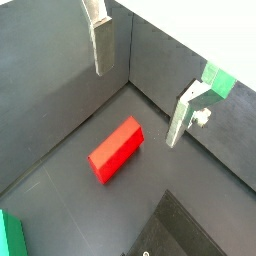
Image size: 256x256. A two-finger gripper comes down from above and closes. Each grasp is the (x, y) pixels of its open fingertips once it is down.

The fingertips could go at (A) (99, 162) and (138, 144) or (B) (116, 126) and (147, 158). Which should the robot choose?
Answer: B

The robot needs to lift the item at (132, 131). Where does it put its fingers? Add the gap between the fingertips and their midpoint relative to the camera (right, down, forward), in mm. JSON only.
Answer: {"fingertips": [[103, 138], [135, 170]], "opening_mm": 83, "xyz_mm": [-12, 36, 305]}

